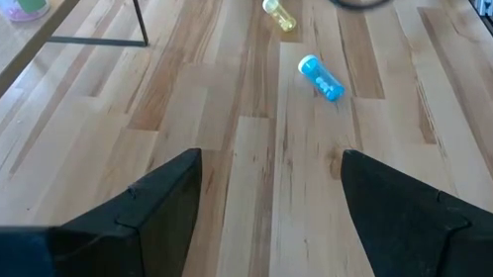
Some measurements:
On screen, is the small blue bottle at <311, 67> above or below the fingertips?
Above.
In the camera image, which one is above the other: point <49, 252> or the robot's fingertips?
The robot's fingertips.
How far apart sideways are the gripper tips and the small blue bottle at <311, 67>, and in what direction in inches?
Right: 2.7 inches.
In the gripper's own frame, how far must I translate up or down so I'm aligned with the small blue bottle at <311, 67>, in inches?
Down: 1.3 inches.
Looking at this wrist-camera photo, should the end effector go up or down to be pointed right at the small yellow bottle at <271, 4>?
Up.
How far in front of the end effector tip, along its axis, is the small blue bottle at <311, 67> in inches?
12.0 inches.
